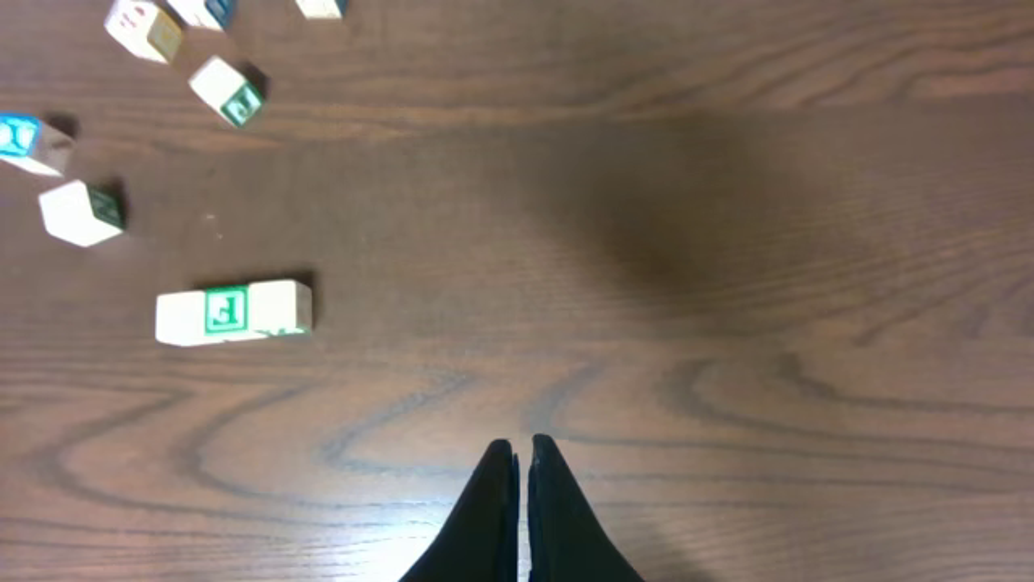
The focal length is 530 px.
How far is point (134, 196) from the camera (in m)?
0.387
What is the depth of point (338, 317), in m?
0.364
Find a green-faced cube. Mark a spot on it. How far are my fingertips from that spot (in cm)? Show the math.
Where the fingertips would meet: pixel (511, 481), depth ≈ 9.5 cm
Green-faced cube: pixel (260, 309), depth ≈ 33.5 cm
Ahead = object depth − fingertip depth = 33.5 − 9.5 = 24.0 cm
Right of the fingertips ≈ -16.1 cm
Down from the fingertips ≈ -2.2 cm
Distance = √(ahead² + right² + down²) = √(24.0² + (-16.1)² + (-2.2)²) = 29.0 cm
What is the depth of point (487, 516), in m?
0.065
